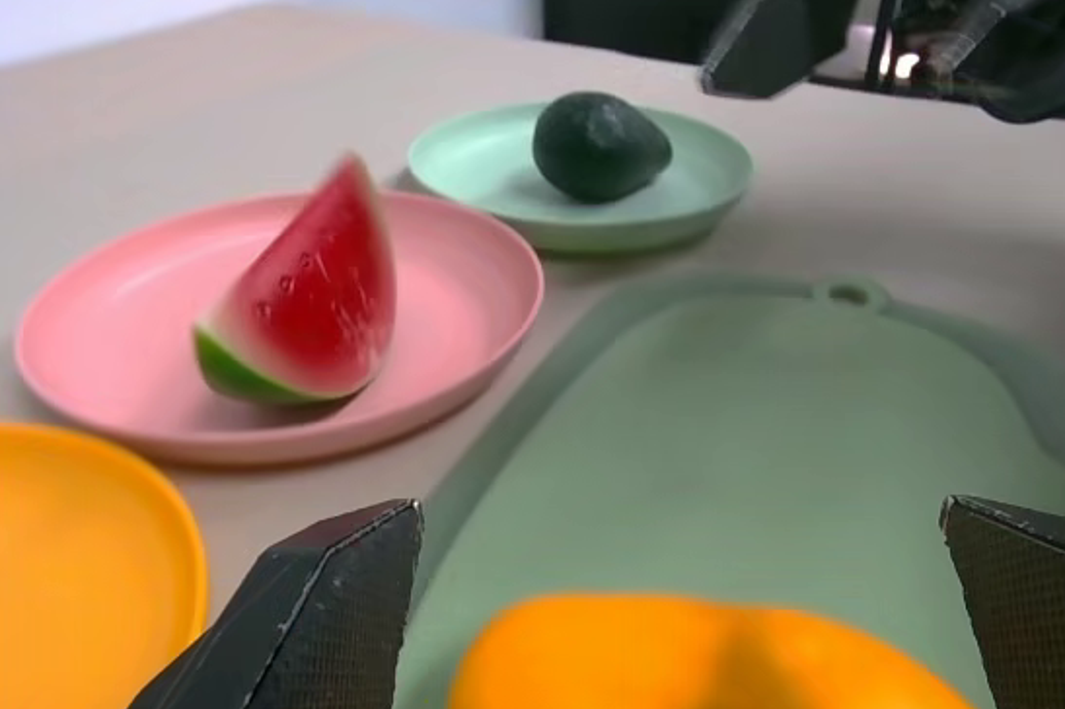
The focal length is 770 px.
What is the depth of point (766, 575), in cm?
21.4
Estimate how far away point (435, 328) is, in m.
0.32
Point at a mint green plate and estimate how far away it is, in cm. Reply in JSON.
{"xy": [474, 160], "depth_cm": 45.4}
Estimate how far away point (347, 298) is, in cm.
26.5
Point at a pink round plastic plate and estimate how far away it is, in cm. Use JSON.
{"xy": [102, 347], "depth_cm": 28.8}
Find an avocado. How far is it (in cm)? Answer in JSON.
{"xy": [600, 150], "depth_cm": 39.3}
